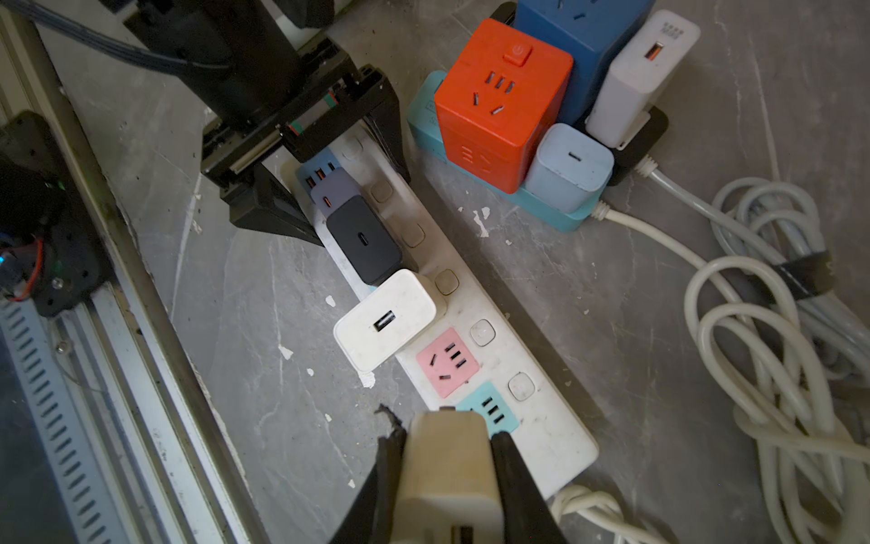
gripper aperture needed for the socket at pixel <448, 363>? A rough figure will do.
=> 3 cm
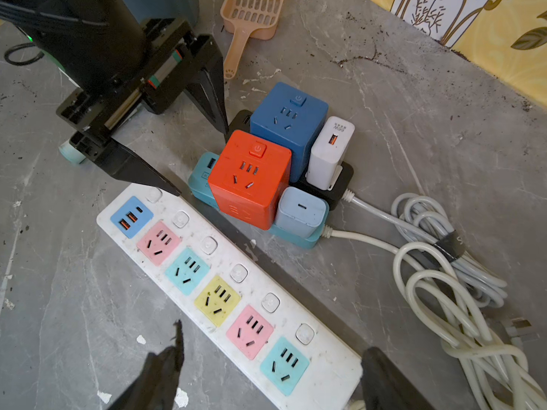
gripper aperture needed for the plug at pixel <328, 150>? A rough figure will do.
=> 3 cm
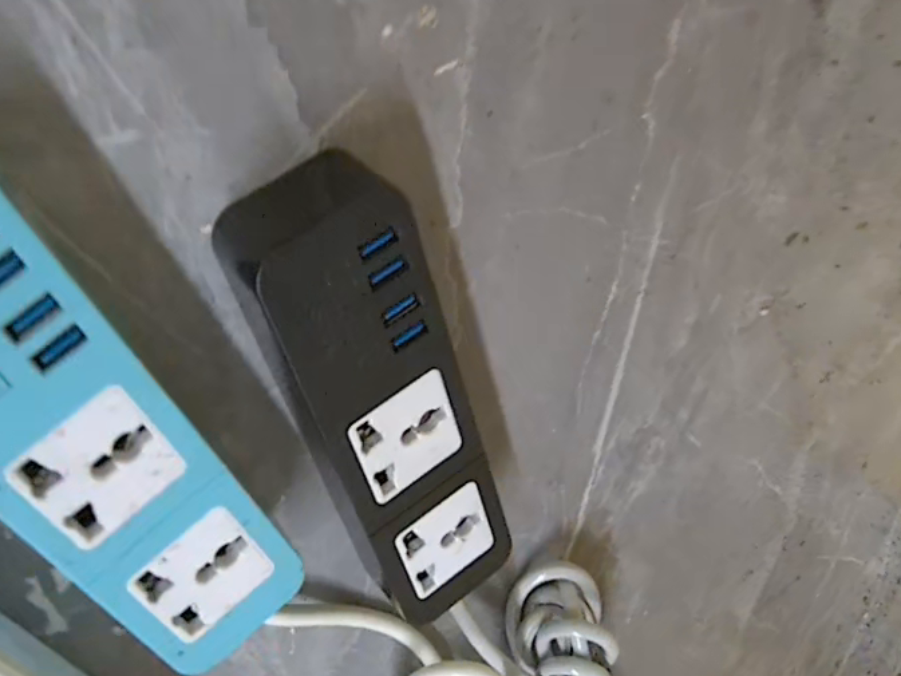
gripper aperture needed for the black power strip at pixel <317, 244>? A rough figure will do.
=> 5 cm
